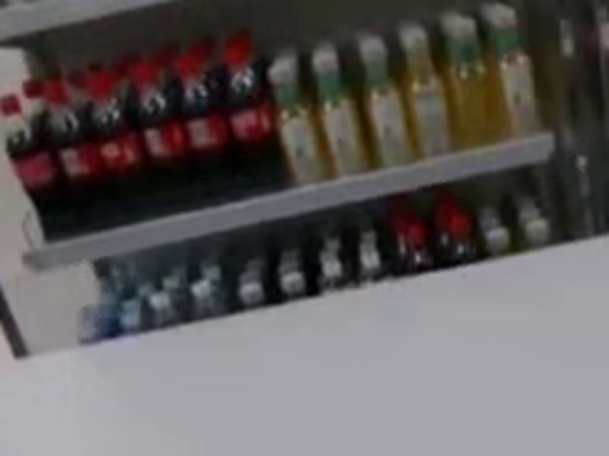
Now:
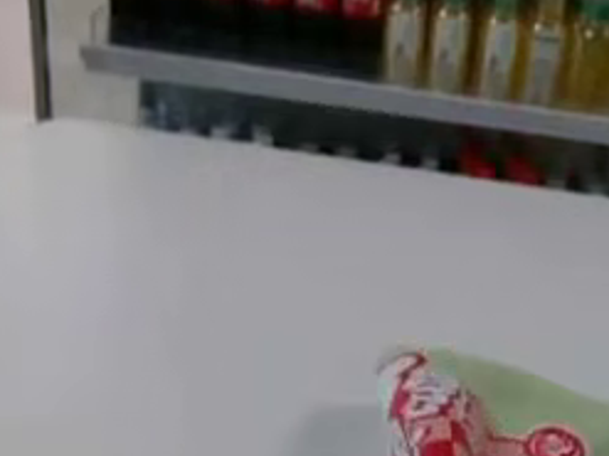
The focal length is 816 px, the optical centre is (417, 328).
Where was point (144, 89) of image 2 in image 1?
[96, 265]
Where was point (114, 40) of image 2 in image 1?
[50, 238]
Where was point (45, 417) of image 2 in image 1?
out of view
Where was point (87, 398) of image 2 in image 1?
out of view
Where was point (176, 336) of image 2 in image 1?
out of view
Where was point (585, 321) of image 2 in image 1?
[457, 412]
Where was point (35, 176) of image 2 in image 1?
out of view
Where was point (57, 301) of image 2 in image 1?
out of view
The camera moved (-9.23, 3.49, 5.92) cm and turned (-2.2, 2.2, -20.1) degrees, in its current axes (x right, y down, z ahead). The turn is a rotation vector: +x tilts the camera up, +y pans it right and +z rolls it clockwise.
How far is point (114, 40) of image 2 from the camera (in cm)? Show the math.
In image 1: (50, 238)
Lens distortion: small
With the camera's turn undone = (50, 238) rotated by (2.2, -2.2, 20.1) degrees = (70, 75)
Disparity in x = 70 - 114 = -44 px
Pixels from centre = 70 - 417 = -347 px
Depth = (focal length * move right - pixels from centre * move ahead) / disparity = (816 * (-9.23) - (-347) * 5.92) / (-44) = (-7531.68 - (-2054.24)) / (-44) = -5477.44 / (-44) = 124.5 cm
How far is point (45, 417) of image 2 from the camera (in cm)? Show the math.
In image 1: out of view, so can't triangulate
Estimated depth ~ 27.6 cm
